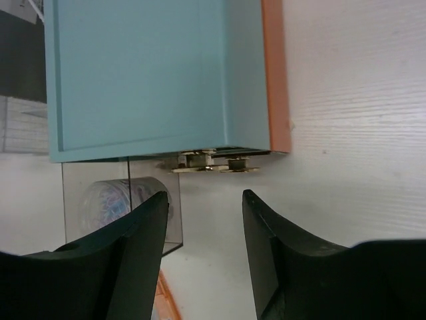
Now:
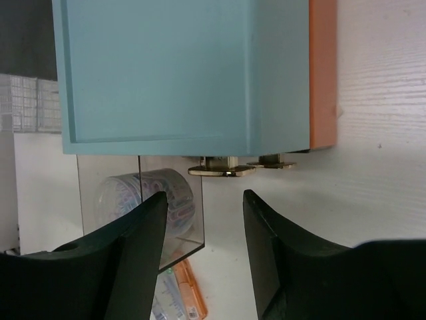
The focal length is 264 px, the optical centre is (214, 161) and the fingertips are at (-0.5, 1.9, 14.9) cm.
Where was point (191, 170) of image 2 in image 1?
[174, 169]
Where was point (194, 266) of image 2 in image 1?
[168, 277]
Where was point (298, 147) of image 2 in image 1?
[261, 147]
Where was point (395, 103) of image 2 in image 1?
[333, 117]
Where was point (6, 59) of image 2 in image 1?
out of view
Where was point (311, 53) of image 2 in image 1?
[268, 75]
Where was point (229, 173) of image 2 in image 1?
[208, 167]
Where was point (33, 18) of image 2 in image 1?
[13, 41]
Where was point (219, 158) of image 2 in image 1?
[199, 155]
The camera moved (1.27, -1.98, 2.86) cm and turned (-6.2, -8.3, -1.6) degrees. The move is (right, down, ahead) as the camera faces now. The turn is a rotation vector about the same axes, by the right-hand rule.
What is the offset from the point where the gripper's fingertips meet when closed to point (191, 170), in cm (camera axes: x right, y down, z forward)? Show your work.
Match in image 1: (174, 169)
Lens distortion: small
Without the rotation = (174, 169) rotated by (6.2, 8.3, 1.6) degrees = (213, 140)
Disparity in y = 140 − 170 = -30 px
Pixels from centre = 140 − 161 = -21 px
Depth = (focal length × move down − pixels from centre × move ahead) ÷ disparity = (264 × (-1.98) − (-21) × 2.86) ÷ (-30) = (-522.72 − (-60.06)) ÷ (-30) = -462.66 ÷ (-30) = 15.4 cm
Right of the camera = (x − centre x) × depth ÷ focal length = (191 − 214) × 15.4 ÷ 264 = -1.3 cm
Down from the camera = (y − centre y) × depth ÷ focal length = (170 − 161) × 15.4 ÷ 264 = 0.5 cm
Offset = (right, down, depth) − fingertips = (-1.3, 0.5, 15.4) − (-0.5, 1.9, 14.9) = (-0.8, -1.4, 0.5) cm
Between the fingers? maybe
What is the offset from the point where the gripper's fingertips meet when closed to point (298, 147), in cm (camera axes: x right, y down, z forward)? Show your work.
Match in image 1: (261, 147)
Lens distortion: small
Without the rotation = (261, 147) rotated by (6.2, 8.3, 1.6) degrees = (303, 119)
Disparity in y = 119 − 147 = -28 px
Pixels from centre = 119 − 161 = -42 px
Depth = (focal length × move down − pixels from centre × move ahead) ÷ disparity = (264 × (-1.98) − (-42) × 2.86) ÷ (-28) = (-522.72 − (-120.12)) ÷ (-28) = -402.6 ÷ (-28) = 14.4 cm
Right of the camera = (x − centre x) × depth ÷ focal length = (298 − 214) × 14.4 ÷ 264 = 4.6 cm
Down from the camera = (y − centre y) × depth ÷ focal length = (147 − 161) × 14.4 ÷ 264 = -0.8 cm
Offset = (right, down, depth) − fingertips = (4.6, -0.8, 14.4) − (-0.5, 1.9, 14.9) = (5.1, -2.7, -0.5) cm
Between the fingers? no
